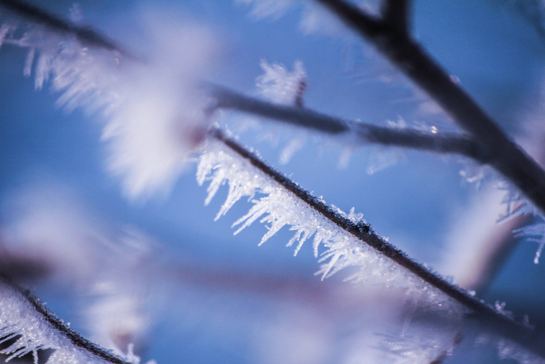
Depth of the diagonal branch seen at x=351, y=126 from the viewer? Report lengths in centimetres. Round it. 7
How much distance separates the camera from the point at x=99, y=281? Report lengths in centimetres. Round it. 10
Distance from the point at x=99, y=281 to the point at x=392, y=62? Report lengths in centimetres. Round it. 9
Quick check: how far is the point at x=162, y=92 from the diagonal branch seen at x=351, y=126? Report lengths in centimetres. Round it. 4
Depth to the point at x=162, y=92, please. Report lengths in centimetres. Round it. 8
I'd like the distance from the camera to the point at x=41, y=11. Report lengths in centimetres. Round it. 8
